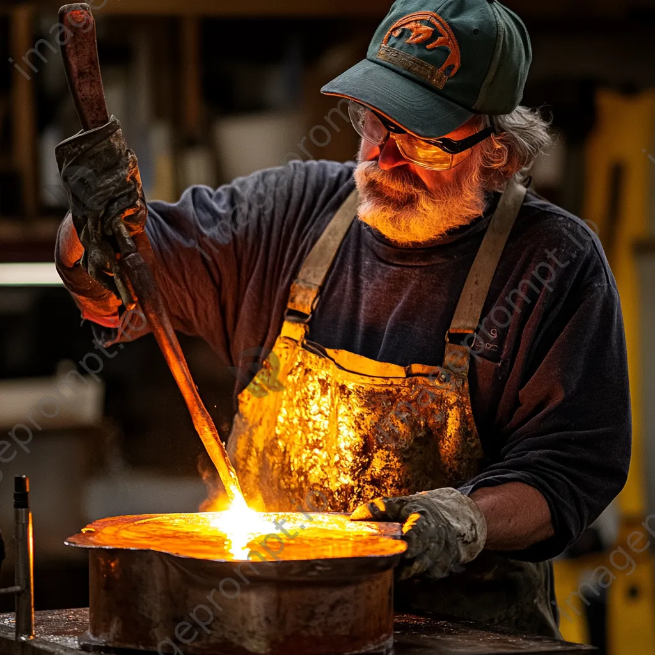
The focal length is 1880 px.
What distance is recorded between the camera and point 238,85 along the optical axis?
378 inches

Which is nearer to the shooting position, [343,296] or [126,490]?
[343,296]

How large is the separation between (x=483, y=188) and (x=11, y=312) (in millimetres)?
5621

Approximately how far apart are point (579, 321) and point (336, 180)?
107 centimetres

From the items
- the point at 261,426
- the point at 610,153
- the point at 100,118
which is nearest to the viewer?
the point at 100,118

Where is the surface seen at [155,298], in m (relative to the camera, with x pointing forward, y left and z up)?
(4.08, 0.37, 0.06)

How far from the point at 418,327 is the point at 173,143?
4.57 metres

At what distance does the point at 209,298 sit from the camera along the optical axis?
5.07 meters

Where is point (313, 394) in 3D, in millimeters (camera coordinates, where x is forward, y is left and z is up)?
(4664, 34, -167)

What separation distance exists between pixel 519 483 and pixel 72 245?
124 centimetres

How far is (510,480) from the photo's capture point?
415cm

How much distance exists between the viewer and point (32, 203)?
905 cm

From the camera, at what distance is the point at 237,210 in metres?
5.09

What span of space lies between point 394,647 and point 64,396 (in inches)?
228

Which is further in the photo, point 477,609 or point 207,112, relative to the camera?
point 207,112

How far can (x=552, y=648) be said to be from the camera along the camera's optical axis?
3579 millimetres

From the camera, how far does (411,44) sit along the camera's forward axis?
4424 mm

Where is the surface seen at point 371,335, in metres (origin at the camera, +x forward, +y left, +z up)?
(4.72, -0.11, -0.02)

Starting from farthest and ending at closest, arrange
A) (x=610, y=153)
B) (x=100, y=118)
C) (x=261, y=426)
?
(x=610, y=153) > (x=261, y=426) > (x=100, y=118)

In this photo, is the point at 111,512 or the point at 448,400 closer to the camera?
the point at 448,400

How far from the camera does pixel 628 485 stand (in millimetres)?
8463

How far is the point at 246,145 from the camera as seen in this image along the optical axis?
9149 millimetres

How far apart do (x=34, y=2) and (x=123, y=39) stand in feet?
1.86
